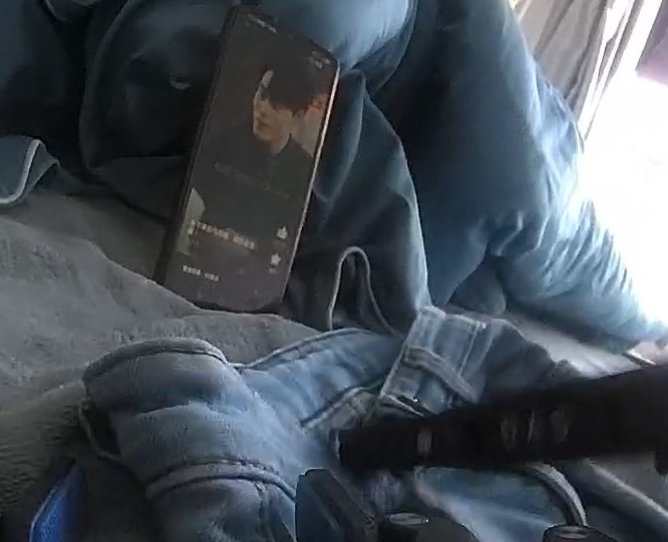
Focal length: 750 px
Which has more distance from the camera: the surface at [509, 75] or the surface at [355, 100]? Answer: surface at [509, 75]
What depth would a depth sensor at the camera report for the surface at [32, 68] (inches)? A rough figure will do. Answer: 14
Using depth, how far is the surface at [355, 100] from the surface at [509, 75] (inches)? A rough figure will do. Answer: 7
Between the surface at [32, 68] and the surface at [383, 74], what's the distance (inches)? A rough figure will do. Answer: 10
